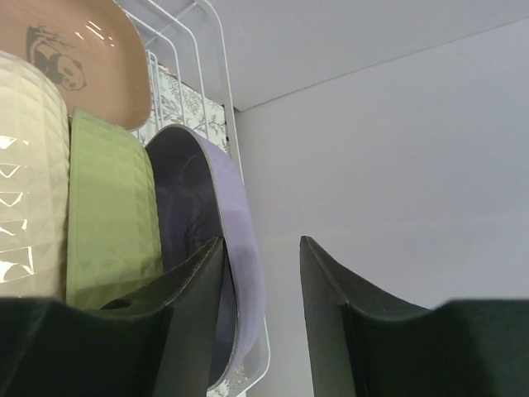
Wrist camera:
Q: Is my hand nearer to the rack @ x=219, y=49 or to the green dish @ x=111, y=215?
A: Checking the rack @ x=219, y=49 against the green dish @ x=111, y=215, the one nearer my gripper is the green dish.
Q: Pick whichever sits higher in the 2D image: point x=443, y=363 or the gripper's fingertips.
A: The gripper's fingertips are higher in the 2D image.
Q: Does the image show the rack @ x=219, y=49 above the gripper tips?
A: Yes.
